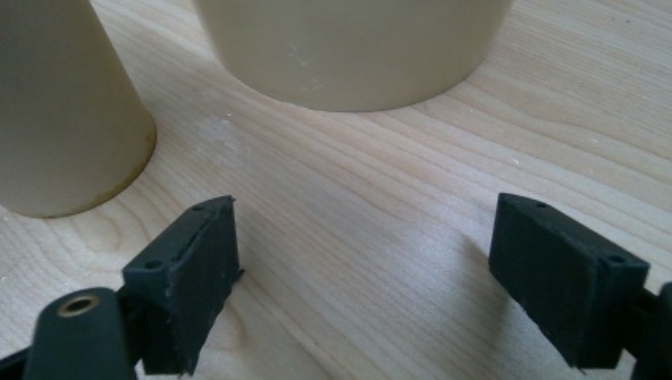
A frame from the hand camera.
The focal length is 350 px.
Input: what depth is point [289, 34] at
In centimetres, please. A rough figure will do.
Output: Close to 11 centimetres.
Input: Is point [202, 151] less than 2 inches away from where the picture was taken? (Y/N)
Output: N
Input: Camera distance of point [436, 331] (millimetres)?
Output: It's roughly 95 millimetres from the lens.
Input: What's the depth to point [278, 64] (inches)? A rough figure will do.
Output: About 5 inches from the camera.
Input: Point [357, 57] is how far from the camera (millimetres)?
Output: Somewhere near 112 millimetres.
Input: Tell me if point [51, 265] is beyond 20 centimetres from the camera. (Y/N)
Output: N
